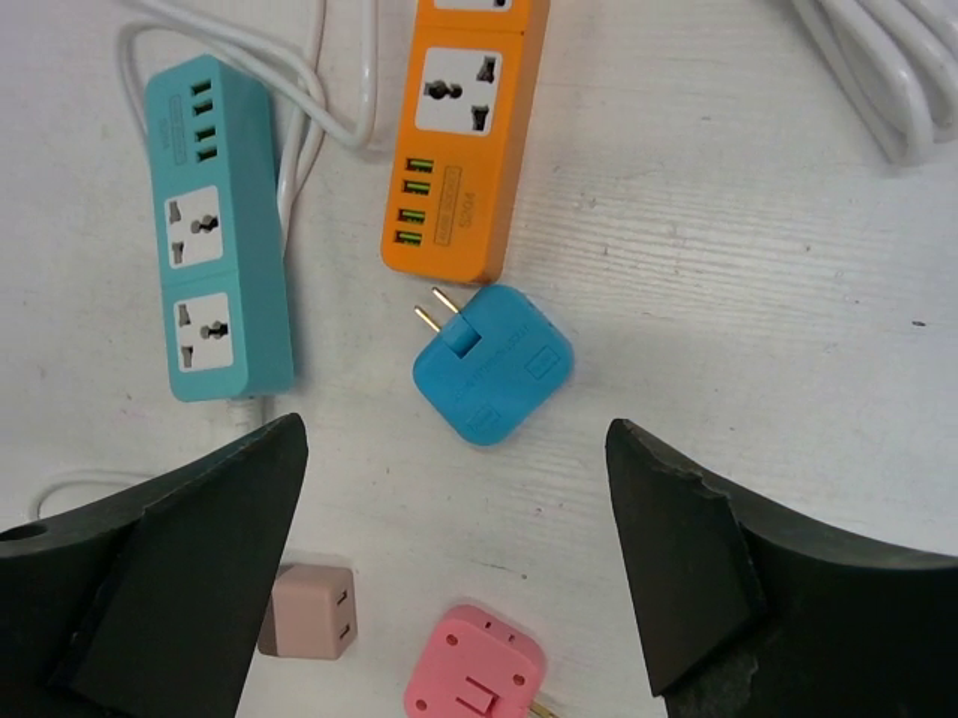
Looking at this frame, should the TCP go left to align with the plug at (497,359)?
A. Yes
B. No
B.

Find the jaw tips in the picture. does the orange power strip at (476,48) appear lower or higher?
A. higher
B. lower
A.

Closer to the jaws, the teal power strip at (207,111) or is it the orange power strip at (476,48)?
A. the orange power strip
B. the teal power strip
A.

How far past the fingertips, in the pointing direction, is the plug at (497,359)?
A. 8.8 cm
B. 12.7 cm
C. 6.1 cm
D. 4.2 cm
A.

